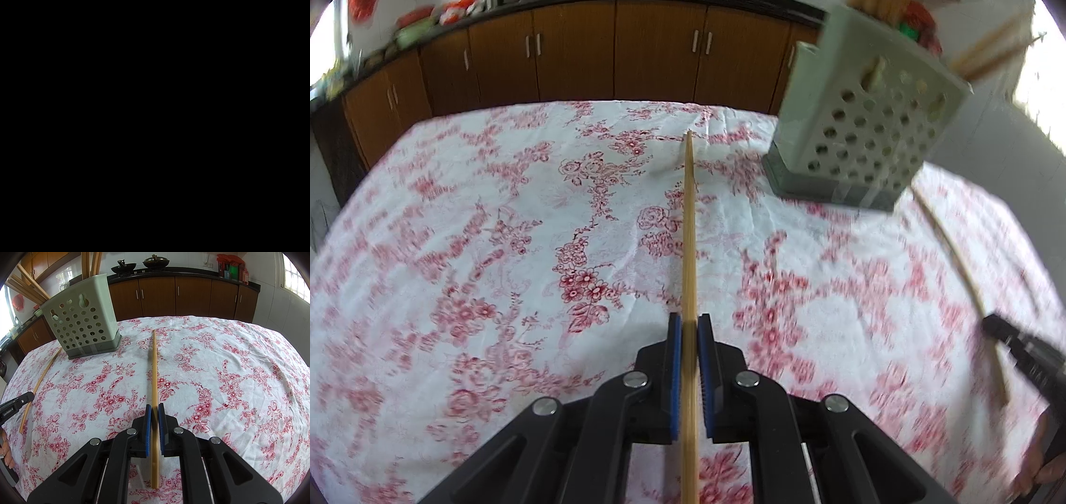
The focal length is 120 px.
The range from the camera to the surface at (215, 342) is 21.6 cm.
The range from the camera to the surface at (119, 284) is 94.8 cm.
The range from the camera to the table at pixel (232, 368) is 16.7 cm.
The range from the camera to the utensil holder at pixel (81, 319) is 15.9 cm.
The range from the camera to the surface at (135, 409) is 13.7 cm.
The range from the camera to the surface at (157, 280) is 93.9 cm.
